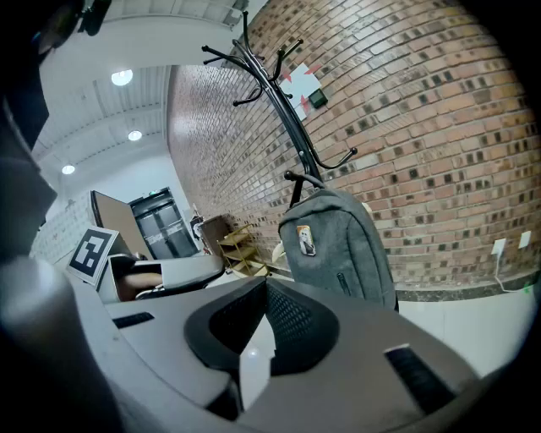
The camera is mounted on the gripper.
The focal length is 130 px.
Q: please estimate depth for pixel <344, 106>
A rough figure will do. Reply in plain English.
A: Measured from the camera, pixel <344, 106> is 19 inches away.
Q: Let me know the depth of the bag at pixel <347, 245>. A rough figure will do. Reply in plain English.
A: The camera is separated from the bag at pixel <347, 245> by 8 inches.
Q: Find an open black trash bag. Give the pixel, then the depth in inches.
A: The camera can't see the open black trash bag from here.
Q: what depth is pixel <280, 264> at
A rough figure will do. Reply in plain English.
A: The distance from the camera to pixel <280, 264> is 60 inches.
